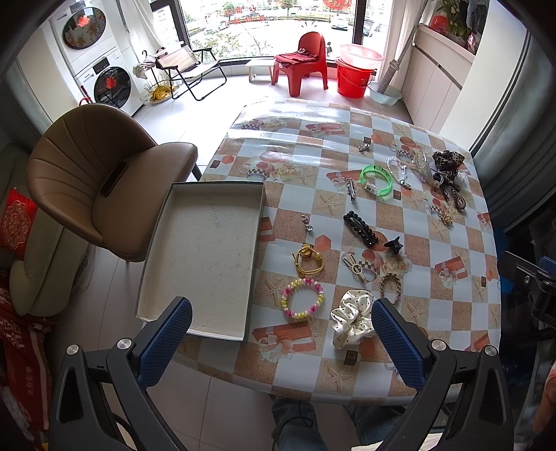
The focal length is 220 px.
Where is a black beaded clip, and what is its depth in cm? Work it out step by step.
Pixel: (352, 218)
Edges: (347, 213), (374, 244)
Span in the image = √((374 - 347)² + (244 - 213)²) = 41 px
Physical span ≈ 7.9 cm
Distance from the camera = focal length · physical span / span in the image = 220 · 7.9 / 41 = 42.4 cm
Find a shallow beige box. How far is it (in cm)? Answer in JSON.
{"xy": [201, 254], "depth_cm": 38.4}
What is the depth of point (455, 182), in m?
0.43
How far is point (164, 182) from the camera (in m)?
0.64
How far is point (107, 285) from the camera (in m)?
0.94
